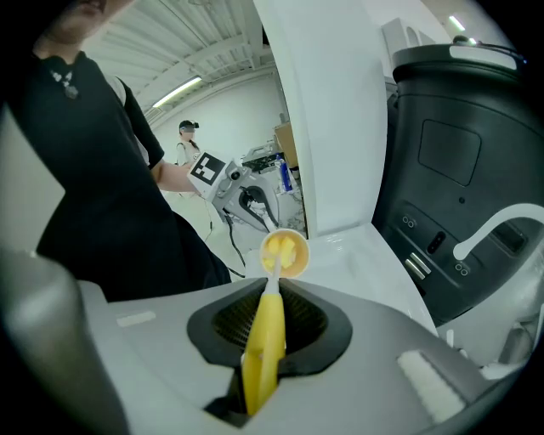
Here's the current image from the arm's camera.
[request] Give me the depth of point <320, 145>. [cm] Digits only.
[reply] 27.9
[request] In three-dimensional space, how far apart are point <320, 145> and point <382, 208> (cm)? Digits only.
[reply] 39.3
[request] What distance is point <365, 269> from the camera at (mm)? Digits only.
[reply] 316
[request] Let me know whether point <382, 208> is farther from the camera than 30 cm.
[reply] yes
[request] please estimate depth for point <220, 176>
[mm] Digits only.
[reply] 215
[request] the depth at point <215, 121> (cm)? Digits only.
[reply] 292.4
